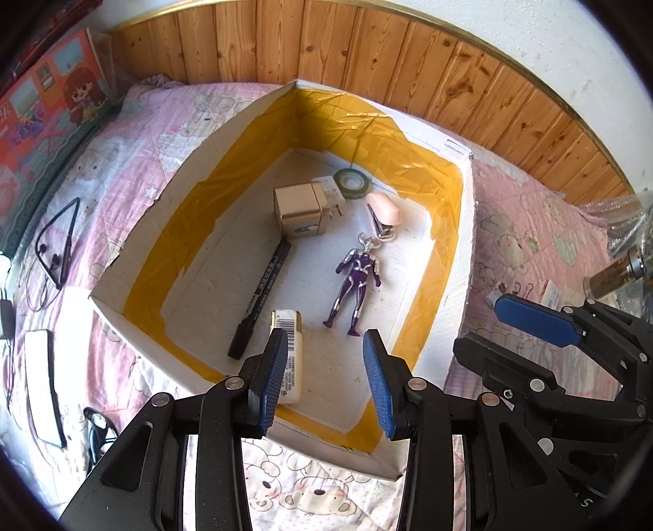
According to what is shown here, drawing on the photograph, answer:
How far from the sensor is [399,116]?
0.749ft

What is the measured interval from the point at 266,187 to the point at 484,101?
0.465 metres

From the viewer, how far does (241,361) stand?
0.739ft

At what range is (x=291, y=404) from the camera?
21.4 centimetres

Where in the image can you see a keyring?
(355, 281)

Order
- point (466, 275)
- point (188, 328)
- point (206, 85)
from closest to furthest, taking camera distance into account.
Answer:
1. point (466, 275)
2. point (188, 328)
3. point (206, 85)

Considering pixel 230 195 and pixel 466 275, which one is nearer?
pixel 466 275

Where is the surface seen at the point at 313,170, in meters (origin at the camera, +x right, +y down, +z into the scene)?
(-0.013, -0.138, 0.321)

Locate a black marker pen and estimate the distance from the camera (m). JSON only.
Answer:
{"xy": [261, 297], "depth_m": 0.246}

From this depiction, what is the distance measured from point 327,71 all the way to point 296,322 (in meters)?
0.436

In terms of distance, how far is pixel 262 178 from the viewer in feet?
0.980

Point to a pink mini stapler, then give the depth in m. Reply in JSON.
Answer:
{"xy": [383, 210], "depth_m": 0.284}

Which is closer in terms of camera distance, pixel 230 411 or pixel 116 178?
pixel 230 411

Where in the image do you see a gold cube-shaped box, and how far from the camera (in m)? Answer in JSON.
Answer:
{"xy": [297, 213], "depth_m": 0.248}

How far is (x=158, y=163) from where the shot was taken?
1.018 feet

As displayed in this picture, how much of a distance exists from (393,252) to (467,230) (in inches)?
4.34

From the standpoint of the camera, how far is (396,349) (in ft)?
0.773

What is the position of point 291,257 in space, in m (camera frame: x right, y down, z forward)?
(-0.034, -0.018, 0.272)

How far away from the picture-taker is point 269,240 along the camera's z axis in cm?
27.6

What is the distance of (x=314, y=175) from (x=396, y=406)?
0.996 ft

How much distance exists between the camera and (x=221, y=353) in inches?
8.80
